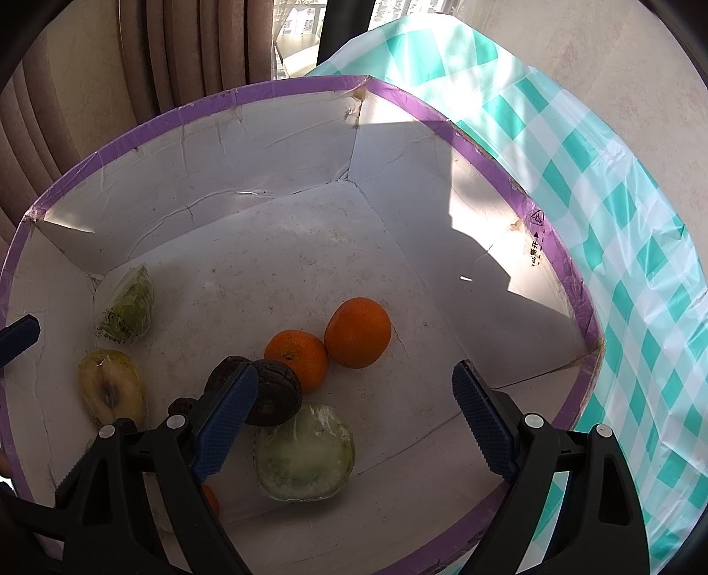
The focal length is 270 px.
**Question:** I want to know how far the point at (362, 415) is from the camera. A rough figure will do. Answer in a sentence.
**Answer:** The point at (362, 415) has a depth from the camera of 0.18 m.

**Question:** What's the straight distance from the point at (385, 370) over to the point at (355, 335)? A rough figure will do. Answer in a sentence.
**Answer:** The distance of the point at (385, 370) from the point at (355, 335) is about 0.05 m.

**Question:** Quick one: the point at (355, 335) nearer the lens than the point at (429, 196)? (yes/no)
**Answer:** yes

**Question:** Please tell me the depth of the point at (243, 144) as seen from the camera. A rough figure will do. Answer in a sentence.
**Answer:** The point at (243, 144) has a depth from the camera of 0.18 m.

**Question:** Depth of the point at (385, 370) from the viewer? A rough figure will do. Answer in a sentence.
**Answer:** Measured from the camera, the point at (385, 370) is 0.19 m away.

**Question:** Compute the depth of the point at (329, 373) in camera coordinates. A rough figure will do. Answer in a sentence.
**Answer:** The image puts the point at (329, 373) at a depth of 0.18 m.

